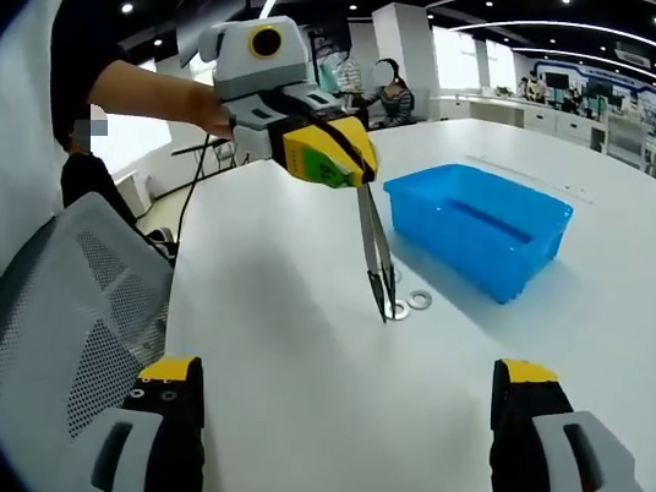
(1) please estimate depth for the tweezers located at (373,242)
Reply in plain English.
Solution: The tweezers located at (373,242) is at a depth of 14.4cm.
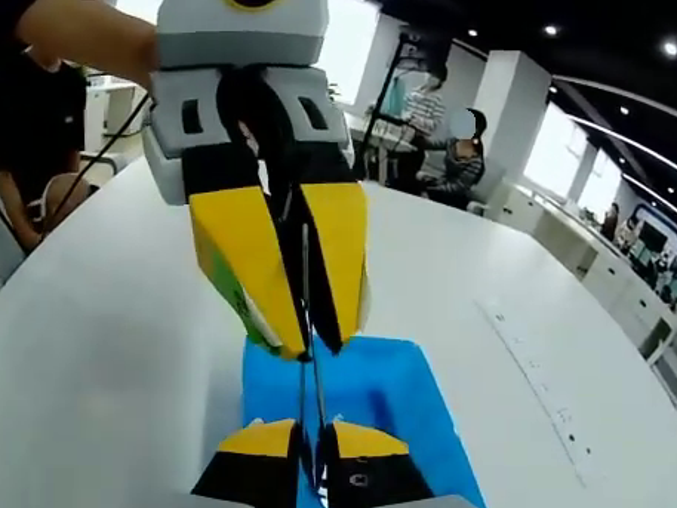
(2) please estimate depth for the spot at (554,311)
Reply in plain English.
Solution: The spot at (554,311) is at a depth of 48.7cm.
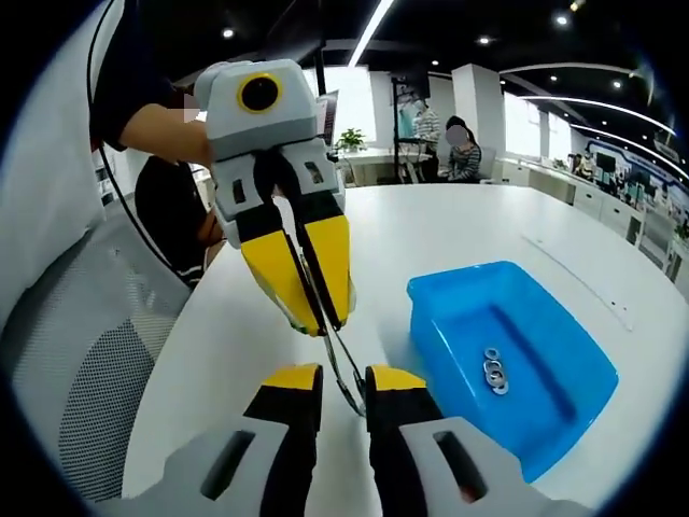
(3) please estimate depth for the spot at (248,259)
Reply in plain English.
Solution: The spot at (248,259) is at a depth of 8.9cm.
